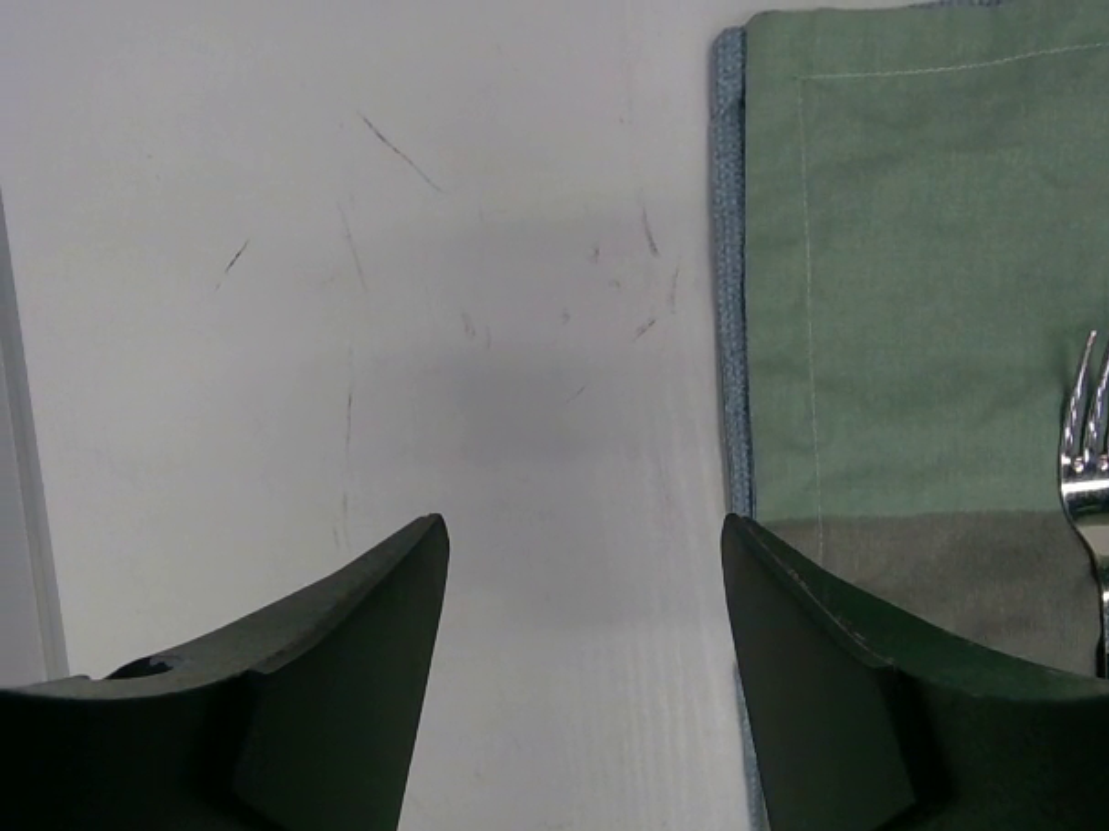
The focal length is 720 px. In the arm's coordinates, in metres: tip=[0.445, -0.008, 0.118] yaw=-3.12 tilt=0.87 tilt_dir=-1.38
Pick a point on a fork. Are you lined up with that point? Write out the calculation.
Fork: pixel (1102, 446)
Going straight down, the gripper lands at: (645, 488)
Gap right in the image ≈ 0.141 m
Gap up in the image ≈ 0.015 m
Image right, in the arm's axes = (cos(yaw), sin(yaw)) = (cos(-3.12), sin(-3.12)) = (-1.000, -0.022)
Image up, in the arm's axes = (-sin(yaw), cos(yaw)) = (0.022, -1.000)
Move = gap right * image right + gap up * image up = 0.141 * (-1.000, -0.022) + 0.015 * (0.022, -1.000) = (-0.141, -0.018) m
Target = tip + move = (0.445, -0.008) + (-0.141, -0.018) = (0.304, -0.026) m
Distance to move = sqrt((-0.141)^2 + (-0.018)^2) = 0.142 m
Lined up (within 0.02 m)? 0.142 >= 0.02, so no
